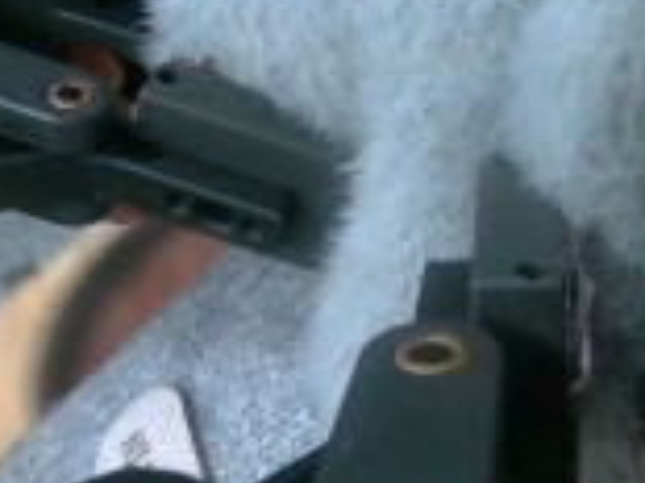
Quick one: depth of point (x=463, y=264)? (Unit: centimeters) 9
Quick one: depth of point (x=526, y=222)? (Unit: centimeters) 9
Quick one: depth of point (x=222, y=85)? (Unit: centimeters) 13
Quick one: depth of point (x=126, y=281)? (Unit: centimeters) 38
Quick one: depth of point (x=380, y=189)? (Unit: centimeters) 11
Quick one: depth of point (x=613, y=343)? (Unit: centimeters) 9
